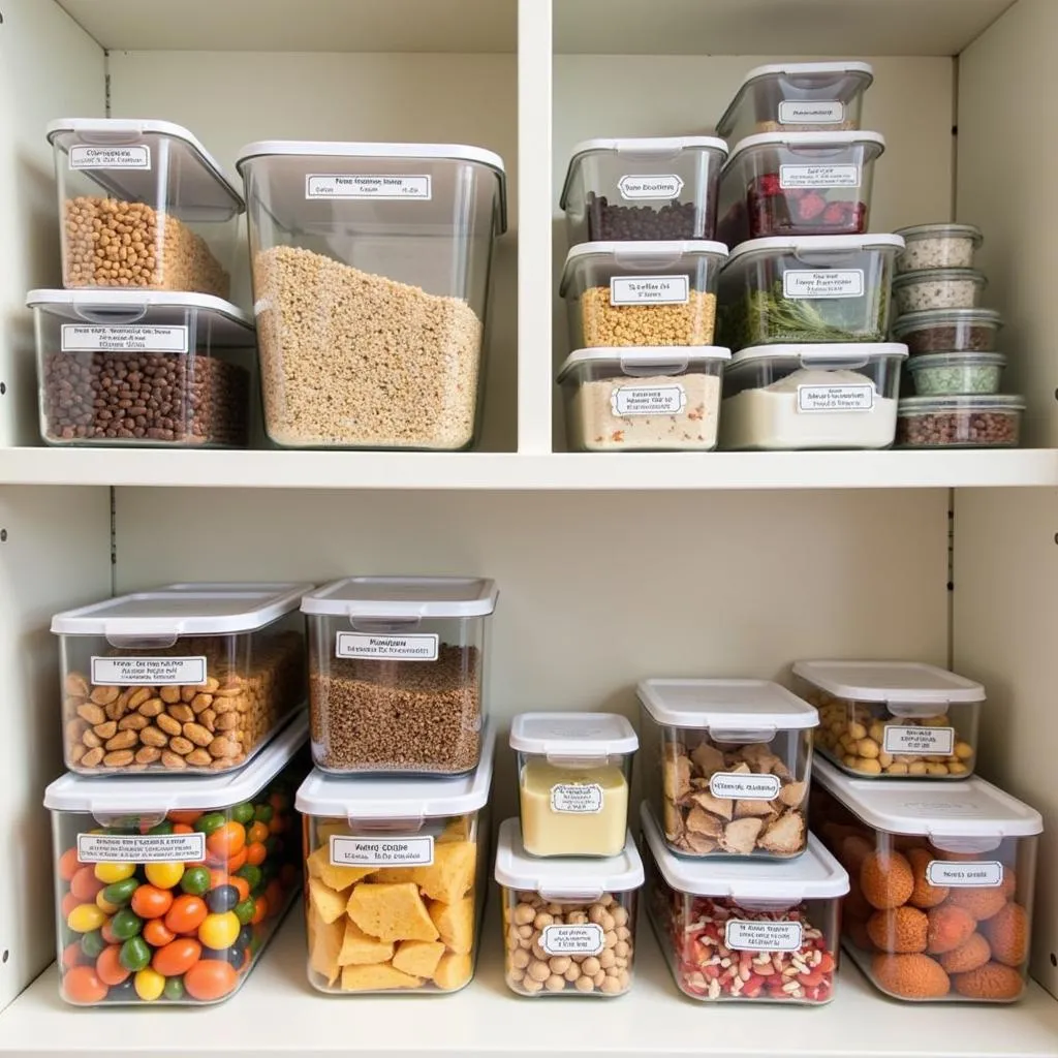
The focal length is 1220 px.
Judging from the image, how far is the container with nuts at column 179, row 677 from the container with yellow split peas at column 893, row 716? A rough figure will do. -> The vector from the container with nuts at column 179, row 677 to the container with yellow split peas at column 893, row 716 has a length of 601 millimetres.
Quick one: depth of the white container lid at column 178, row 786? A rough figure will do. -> The white container lid at column 178, row 786 has a depth from the camera of 969 millimetres.
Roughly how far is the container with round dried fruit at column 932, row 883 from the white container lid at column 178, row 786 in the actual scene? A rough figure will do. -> From the container with round dried fruit at column 932, row 883 to the white container lid at column 178, row 786 it is 602 millimetres.
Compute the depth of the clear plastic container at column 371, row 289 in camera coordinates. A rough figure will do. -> The photo places the clear plastic container at column 371, row 289 at a depth of 945 millimetres.
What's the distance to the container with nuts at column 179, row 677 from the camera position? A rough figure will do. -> From the lens, the container with nuts at column 179, row 677 is about 964 millimetres away.
